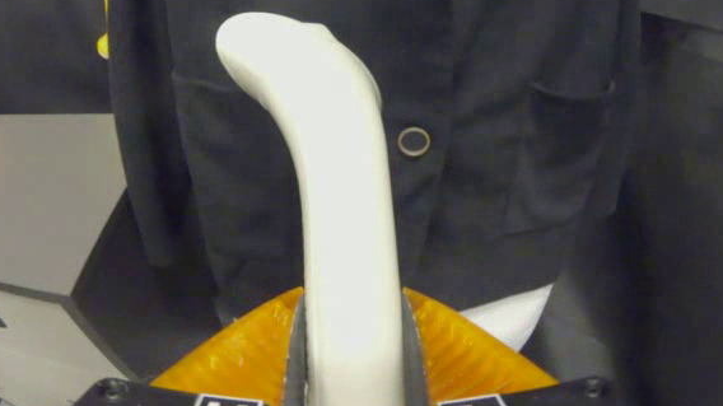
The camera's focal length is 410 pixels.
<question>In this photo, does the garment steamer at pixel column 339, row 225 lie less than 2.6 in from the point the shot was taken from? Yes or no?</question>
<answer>No.</answer>
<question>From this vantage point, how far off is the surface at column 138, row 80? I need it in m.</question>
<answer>That's 0.253 m.</answer>
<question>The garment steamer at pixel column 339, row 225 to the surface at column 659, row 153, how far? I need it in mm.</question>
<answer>Straight line: 602 mm.</answer>
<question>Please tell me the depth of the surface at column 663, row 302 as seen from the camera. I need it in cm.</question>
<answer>I'd estimate 55.0 cm.</answer>
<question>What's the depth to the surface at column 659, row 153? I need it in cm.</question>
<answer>Close to 50.3 cm.</answer>
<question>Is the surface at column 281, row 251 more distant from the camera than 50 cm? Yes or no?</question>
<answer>No.</answer>
